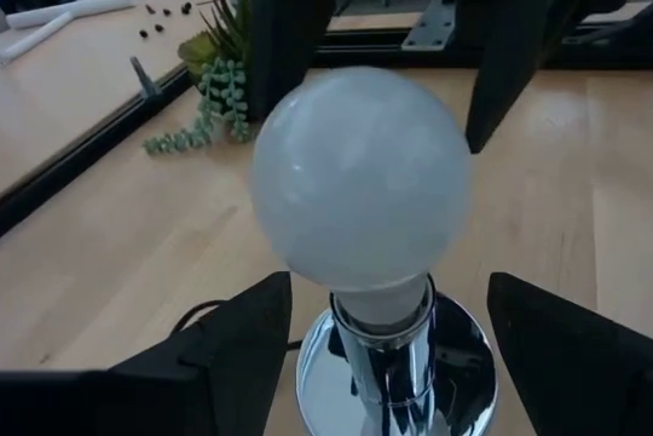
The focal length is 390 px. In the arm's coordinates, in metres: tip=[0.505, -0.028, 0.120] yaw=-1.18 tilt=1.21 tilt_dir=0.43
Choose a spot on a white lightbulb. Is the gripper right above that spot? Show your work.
White lightbulb: pixel (362, 182)
Going straight down, the gripper lands at: (389, 289)
Offset right in the image ≈ -0.004 m
Offset up in the image ≈ -0.003 m
Image right, in the arm's axes = (cos(yaw), sin(yaw)) = (cos(-1.18), sin(-1.18)) = (0.381, -0.925)
Image up, in the arm's axes = (-sin(yaw), cos(yaw)) = (0.925, 0.381)
Move = offset right × image right + offset up × image up = -0.004 × (0.381, -0.925) + (-0.003) × (0.925, 0.381) = (-0.004, 0.003) m
Target = tip + move = (0.505, -0.028) + (-0.004, 0.003) = (0.501, -0.025) m
Distance to move = √((-0.004)² + 0.003²) = 0.005 m
Lined up (within 0.02 m)? 0.005 < 0.02, so yes
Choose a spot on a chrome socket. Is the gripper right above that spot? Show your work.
Chrome socket: pixel (379, 356)
Going straight down, the gripper lands at: (389, 289)
Offset right in the image ≈ -0.006 m
Offset up in the image ≈ 0.009 m, ignoring height (the point only appears below the landing spot because of the viewpoint)
Image right, in the arm's axes = (cos(yaw), sin(yaw)) = (cos(-1.18), sin(-1.18)) = (0.381, -0.925)
Image up, in the arm's axes = (-sin(yaw), cos(yaw)) = (0.925, 0.381)
Move = offset right × image right + offset up × image up = -0.006 × (0.381, -0.925) + 0.009 × (0.925, 0.381) = (0.006, 0.009) m
Target = tip + move = (0.505, -0.028) + (0.006, 0.009) = (0.511, -0.019) m
Distance to move = √(0.006² + 0.009²) = 0.011 m
Lined up (within 0.02 m)? 0.011 < 0.02, so yes
